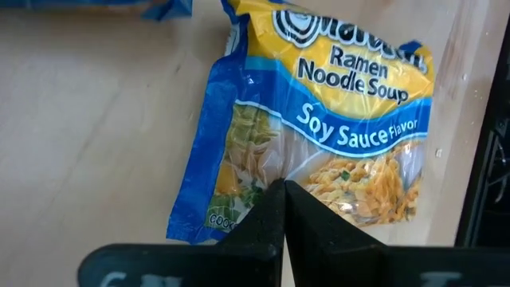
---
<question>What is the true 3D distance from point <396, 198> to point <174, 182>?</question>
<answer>4.0 in</answer>
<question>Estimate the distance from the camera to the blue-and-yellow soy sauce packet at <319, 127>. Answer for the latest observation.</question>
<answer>4.2 in</answer>
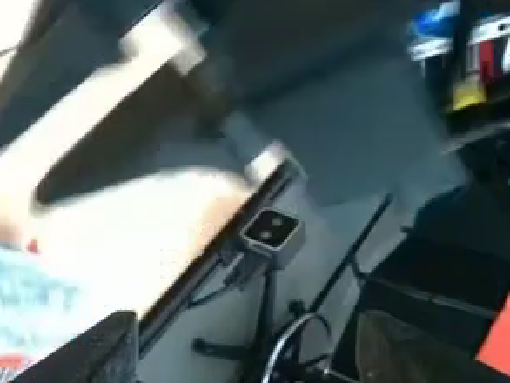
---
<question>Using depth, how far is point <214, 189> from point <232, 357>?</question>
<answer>67.1 in</answer>
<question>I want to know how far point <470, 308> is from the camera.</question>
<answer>106.6 in</answer>
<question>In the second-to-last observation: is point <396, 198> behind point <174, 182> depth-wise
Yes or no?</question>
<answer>Yes</answer>
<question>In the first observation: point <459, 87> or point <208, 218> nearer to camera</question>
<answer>Point <208, 218></answer>
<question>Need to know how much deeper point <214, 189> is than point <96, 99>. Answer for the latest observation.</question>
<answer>5.0 in</answer>
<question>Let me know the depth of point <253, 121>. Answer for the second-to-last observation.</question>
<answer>3.9 in</answer>
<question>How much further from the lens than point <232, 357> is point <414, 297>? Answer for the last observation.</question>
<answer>31.8 in</answer>
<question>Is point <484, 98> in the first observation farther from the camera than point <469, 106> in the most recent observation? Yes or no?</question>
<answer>Yes</answer>
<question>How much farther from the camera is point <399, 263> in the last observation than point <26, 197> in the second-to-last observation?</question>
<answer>116.8 in</answer>
